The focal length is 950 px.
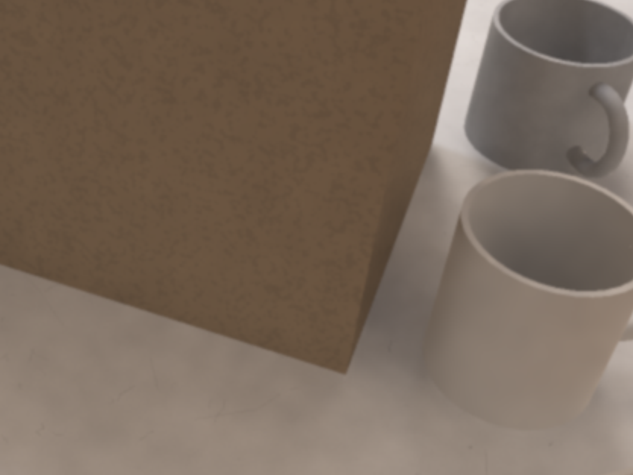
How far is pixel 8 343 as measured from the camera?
43.3 cm

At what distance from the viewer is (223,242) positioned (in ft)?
1.362

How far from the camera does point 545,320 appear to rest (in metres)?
0.389

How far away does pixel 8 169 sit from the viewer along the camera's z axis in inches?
16.79

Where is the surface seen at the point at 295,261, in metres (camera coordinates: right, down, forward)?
(-0.009, 0.010, 0.410)

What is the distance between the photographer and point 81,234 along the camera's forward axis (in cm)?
43.9

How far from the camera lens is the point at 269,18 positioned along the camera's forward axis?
34.0 centimetres

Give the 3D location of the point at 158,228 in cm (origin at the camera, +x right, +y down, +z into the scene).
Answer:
(-7.1, -0.4, 42.2)

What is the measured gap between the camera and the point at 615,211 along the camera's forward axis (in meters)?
0.430

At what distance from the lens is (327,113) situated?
0.358 metres

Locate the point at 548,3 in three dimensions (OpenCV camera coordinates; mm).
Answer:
(139, -141, 594)

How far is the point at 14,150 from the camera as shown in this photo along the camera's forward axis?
16.45 inches
